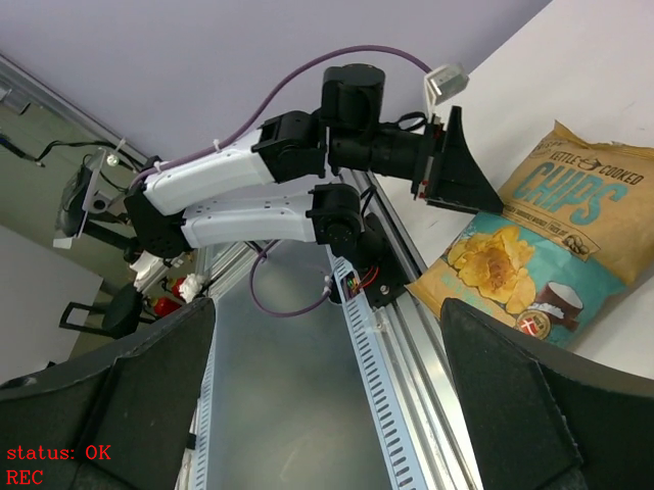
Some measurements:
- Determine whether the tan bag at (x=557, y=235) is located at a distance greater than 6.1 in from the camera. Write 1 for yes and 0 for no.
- 1
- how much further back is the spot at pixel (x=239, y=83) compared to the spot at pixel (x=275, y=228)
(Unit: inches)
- ~6.7 in
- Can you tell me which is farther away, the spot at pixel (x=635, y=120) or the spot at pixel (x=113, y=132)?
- The spot at pixel (x=113, y=132)
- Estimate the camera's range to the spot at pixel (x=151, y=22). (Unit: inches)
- ~26.2 in
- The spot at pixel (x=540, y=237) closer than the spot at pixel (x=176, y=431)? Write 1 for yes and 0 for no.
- 0
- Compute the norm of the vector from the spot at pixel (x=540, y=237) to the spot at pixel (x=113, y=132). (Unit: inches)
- ~29.8 in
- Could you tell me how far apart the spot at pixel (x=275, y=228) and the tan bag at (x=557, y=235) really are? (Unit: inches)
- ~14.0 in
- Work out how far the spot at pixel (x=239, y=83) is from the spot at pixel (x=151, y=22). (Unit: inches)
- ~6.6 in
